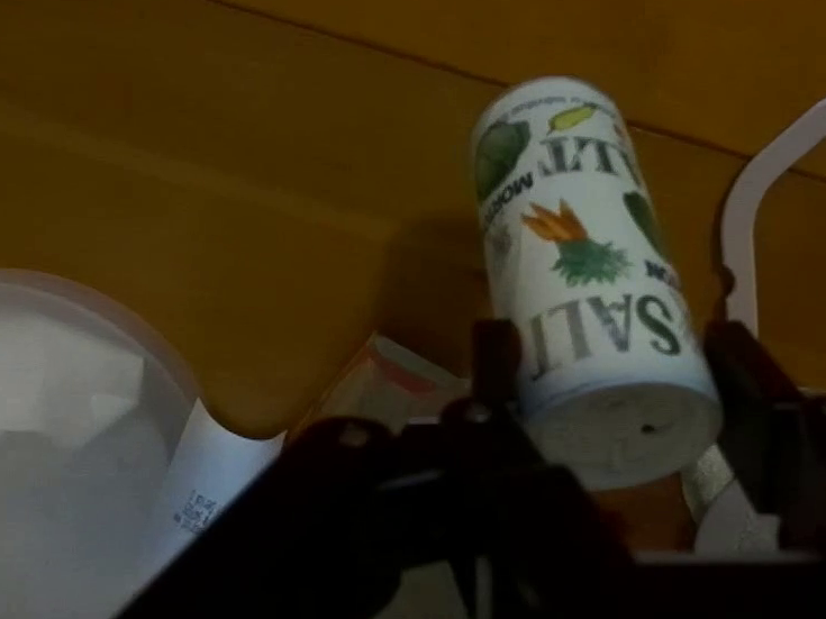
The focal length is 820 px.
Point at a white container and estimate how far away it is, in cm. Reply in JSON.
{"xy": [618, 392], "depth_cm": 14.9}
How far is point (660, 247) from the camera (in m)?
0.177
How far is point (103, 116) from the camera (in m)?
0.331
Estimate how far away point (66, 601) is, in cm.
30.4
